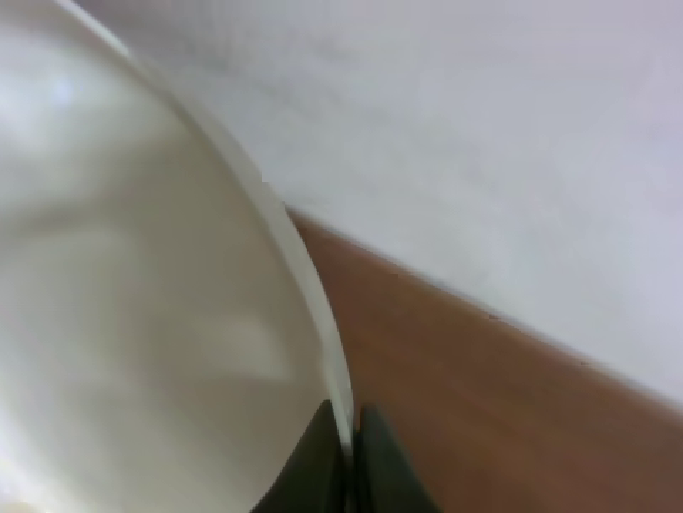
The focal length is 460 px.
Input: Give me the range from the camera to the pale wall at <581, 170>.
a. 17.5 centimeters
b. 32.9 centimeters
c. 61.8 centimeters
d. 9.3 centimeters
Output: b. 32.9 centimeters
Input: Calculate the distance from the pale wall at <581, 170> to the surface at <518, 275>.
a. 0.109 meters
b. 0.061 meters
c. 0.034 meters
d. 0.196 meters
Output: a. 0.109 meters
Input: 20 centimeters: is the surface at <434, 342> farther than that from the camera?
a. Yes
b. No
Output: a. Yes
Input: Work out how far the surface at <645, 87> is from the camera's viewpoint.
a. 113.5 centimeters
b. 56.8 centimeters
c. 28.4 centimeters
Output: c. 28.4 centimeters
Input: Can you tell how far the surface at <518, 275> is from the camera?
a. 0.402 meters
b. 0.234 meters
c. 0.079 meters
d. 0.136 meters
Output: a. 0.402 meters
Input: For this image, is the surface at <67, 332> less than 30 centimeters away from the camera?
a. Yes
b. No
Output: a. Yes
